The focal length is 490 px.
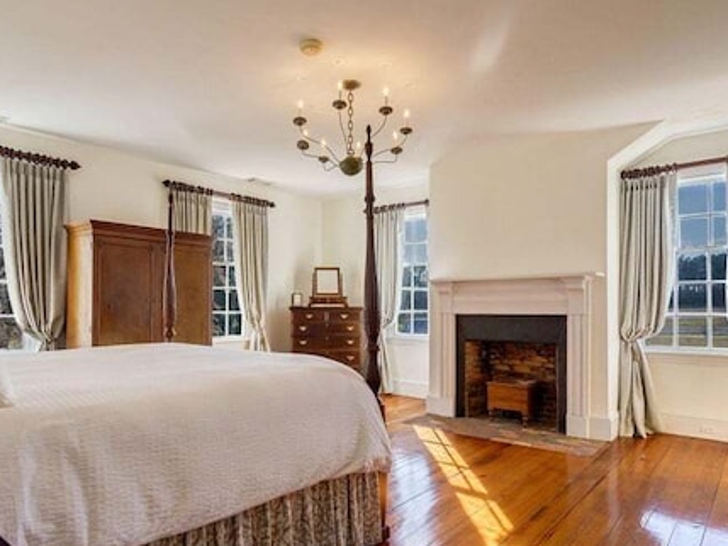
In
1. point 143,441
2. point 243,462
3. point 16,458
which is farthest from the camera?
point 243,462

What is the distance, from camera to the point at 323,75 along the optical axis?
3136mm

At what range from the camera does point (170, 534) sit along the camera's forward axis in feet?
4.54

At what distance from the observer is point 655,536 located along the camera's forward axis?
241 centimetres

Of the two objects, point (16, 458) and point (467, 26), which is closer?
point (16, 458)

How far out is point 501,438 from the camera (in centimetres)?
408

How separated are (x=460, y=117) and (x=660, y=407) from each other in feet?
9.96

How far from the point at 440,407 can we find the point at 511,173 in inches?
91.9

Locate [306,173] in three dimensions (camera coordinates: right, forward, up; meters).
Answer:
(-0.65, 5.46, 1.08)

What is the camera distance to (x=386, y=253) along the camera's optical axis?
605cm

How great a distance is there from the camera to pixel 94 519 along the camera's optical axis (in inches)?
47.2

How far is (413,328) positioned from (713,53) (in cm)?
386

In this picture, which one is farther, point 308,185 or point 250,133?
point 308,185

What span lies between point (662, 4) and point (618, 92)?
3.44ft

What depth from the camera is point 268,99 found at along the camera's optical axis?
3.46m

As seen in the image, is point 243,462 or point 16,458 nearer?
point 16,458

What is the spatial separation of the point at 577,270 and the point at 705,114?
1.44m

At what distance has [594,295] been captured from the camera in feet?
13.7

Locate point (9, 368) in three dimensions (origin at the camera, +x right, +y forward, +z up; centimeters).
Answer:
(-145, 191, -39)

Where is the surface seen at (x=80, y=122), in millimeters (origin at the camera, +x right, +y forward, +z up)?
(-2218, 3796, 1162)

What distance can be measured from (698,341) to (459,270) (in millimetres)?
2092

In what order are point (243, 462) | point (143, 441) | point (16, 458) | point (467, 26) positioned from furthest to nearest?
point (467, 26) > point (243, 462) > point (143, 441) > point (16, 458)

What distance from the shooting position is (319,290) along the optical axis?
20.0ft
